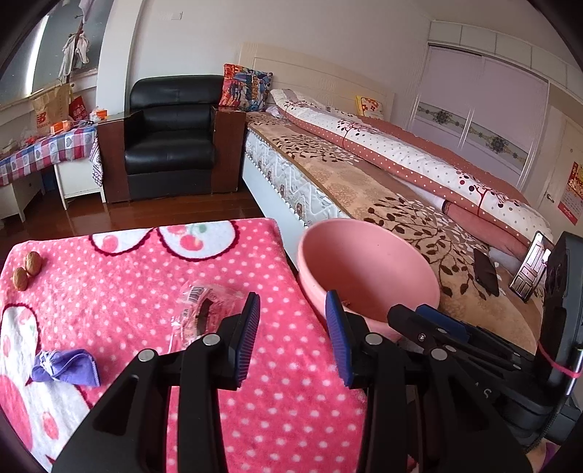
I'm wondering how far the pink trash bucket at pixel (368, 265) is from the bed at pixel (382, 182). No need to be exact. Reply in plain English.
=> The real-world distance between the bed at pixel (382, 182) and the pink trash bucket at pixel (368, 265) is approximately 35 centimetres.
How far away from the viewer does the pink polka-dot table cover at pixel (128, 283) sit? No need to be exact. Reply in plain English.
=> The camera sees the pink polka-dot table cover at pixel (128, 283) at a depth of 22 centimetres.
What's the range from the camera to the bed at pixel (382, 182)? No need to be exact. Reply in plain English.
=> The distance between the camera and the bed at pixel (382, 182) comes out to 64 centimetres.
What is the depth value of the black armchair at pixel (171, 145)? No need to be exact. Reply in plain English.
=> In camera coordinates, the black armchair at pixel (171, 145) has a depth of 107 centimetres.
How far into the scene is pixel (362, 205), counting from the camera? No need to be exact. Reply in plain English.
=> The z-distance from the camera to pixel (362, 205) is 52 centimetres.
